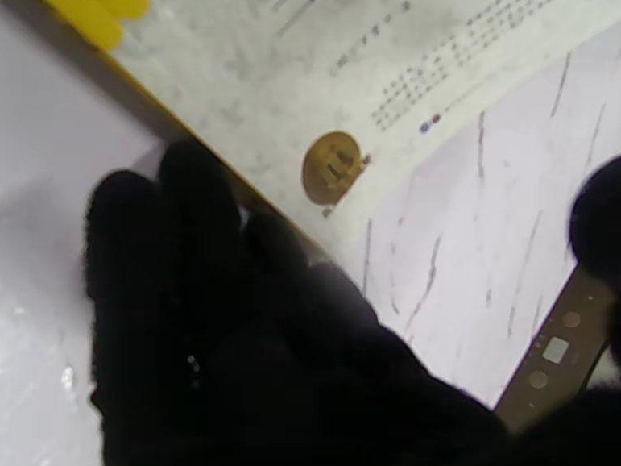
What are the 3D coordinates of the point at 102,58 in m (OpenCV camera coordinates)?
(-0.049, -0.041, 0.104)

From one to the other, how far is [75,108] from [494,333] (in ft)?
1.030

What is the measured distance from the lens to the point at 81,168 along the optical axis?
0.352 feet

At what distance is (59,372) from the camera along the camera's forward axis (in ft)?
0.379

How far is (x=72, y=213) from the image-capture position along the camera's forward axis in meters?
0.108

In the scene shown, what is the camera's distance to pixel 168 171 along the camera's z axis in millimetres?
114

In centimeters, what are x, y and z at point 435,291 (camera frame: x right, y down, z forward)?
(7.0, 3.3, 24.5)

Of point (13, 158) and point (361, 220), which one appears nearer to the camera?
point (13, 158)

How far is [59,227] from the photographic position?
10.7cm

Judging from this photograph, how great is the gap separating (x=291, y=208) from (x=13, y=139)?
0.076 meters

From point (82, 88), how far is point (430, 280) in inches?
7.48

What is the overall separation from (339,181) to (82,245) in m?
0.083

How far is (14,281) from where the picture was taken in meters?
0.104

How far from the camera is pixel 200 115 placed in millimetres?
118

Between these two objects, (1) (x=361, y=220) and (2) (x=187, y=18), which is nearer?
(2) (x=187, y=18)

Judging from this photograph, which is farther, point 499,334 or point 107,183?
point 499,334

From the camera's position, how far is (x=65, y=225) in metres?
0.108

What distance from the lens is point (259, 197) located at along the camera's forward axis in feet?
0.447

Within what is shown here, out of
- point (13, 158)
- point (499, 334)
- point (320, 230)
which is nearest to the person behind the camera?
point (13, 158)

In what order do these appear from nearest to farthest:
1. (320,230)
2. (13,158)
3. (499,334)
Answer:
(13,158), (320,230), (499,334)

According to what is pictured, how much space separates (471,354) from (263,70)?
0.845 ft

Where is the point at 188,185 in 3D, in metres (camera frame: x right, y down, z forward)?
(-0.030, -0.011, 0.108)
